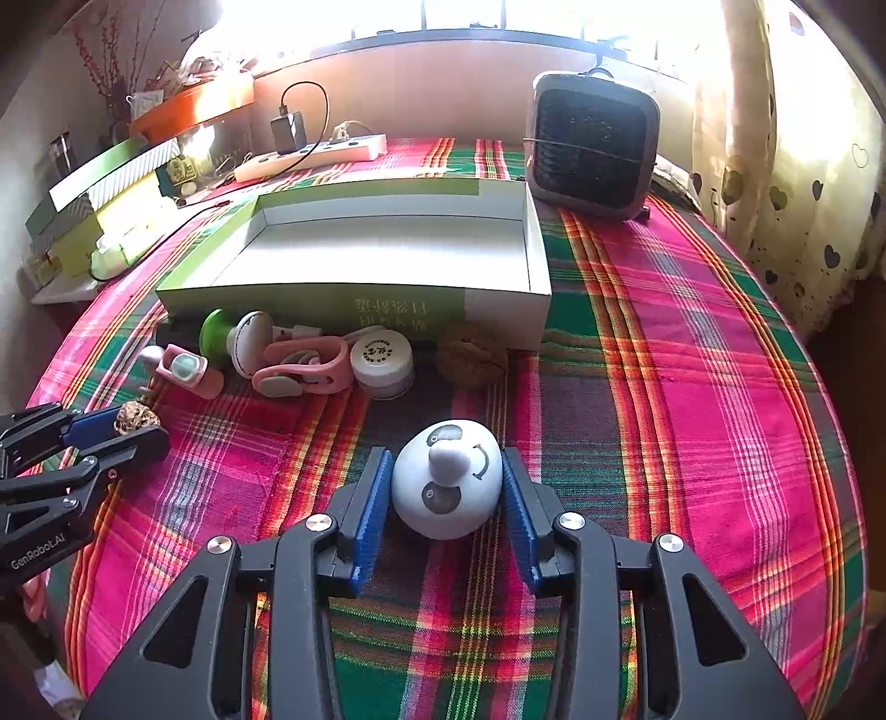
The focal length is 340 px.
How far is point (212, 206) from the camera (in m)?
0.360
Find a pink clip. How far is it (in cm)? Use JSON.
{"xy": [310, 371], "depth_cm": 13.9}
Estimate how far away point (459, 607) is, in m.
0.094
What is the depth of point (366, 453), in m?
0.133
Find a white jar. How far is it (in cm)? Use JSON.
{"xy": [382, 360], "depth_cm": 14.0}
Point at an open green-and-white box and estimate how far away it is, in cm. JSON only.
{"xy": [354, 291], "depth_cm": 14.7}
